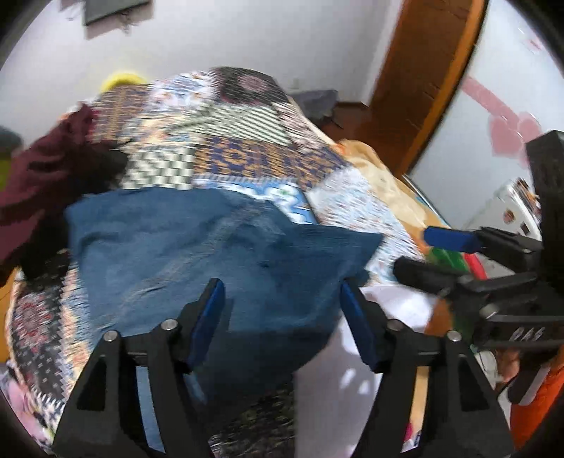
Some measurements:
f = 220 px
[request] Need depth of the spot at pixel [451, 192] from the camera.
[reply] 923 millimetres.
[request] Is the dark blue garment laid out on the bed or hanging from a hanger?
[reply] The dark blue garment is laid out on the bed.
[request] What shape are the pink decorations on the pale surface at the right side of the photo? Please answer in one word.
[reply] Heart
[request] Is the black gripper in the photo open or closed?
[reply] The gripper is open.
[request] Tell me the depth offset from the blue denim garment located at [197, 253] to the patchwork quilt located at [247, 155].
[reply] 196 millimetres.
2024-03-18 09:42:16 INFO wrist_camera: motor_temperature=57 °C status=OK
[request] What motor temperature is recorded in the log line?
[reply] The recorded motor temperature is 57 °C.
